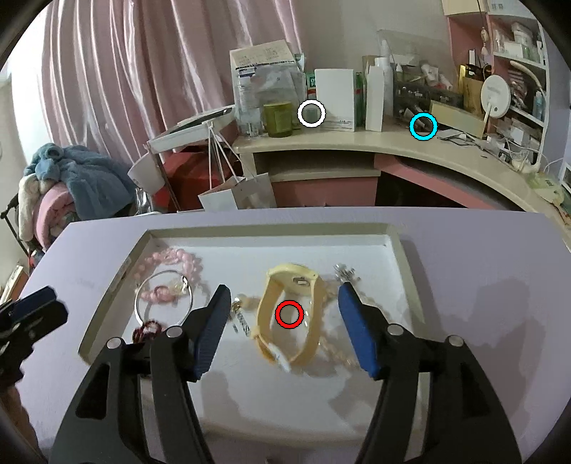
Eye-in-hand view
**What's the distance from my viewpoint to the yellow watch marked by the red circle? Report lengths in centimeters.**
That's 17.6 cm.

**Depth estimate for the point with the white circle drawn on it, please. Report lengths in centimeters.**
It's roughly 55.9 cm from the lens.

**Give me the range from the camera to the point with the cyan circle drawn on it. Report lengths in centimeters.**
The depth is 55.4 cm.

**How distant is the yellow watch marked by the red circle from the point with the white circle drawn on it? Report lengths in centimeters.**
They're about 56.3 cm apart.

